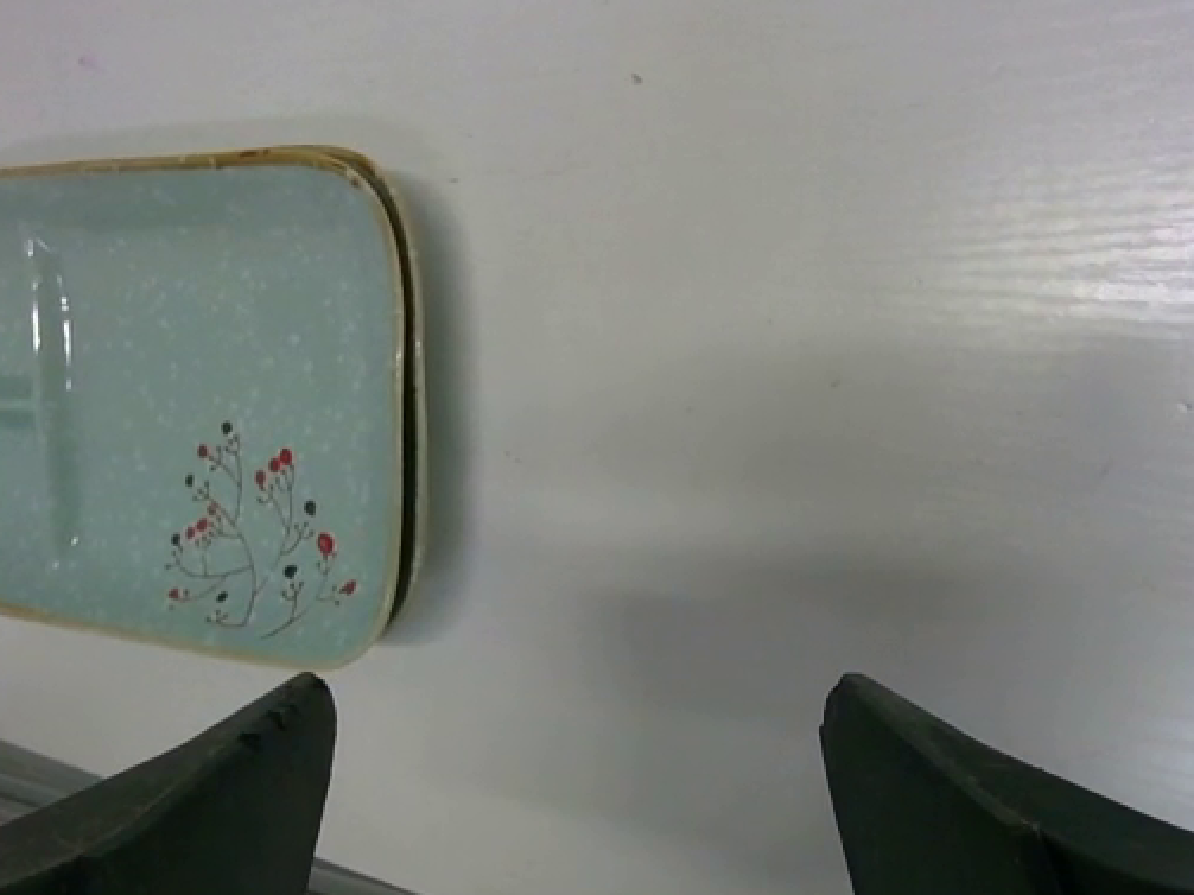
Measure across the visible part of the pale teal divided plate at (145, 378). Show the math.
Actual span: about 13.5 cm
Edges: (127, 162), (163, 643)
Span in pixels = sqrt((163 - 127)^2 + (643 - 162)^2) = 482 px
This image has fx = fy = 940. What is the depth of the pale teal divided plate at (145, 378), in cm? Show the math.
Depth = focal length * actual span / span in pixels = 940 * 13.5 / 482 = 26.3 cm
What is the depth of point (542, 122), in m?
0.228
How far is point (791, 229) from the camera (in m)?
0.205
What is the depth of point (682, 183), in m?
0.215
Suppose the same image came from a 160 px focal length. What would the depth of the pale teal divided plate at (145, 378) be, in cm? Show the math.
Depth = focal length * actual span / span in pixels = 160 * 13.5 / 482 = 4.5 cm
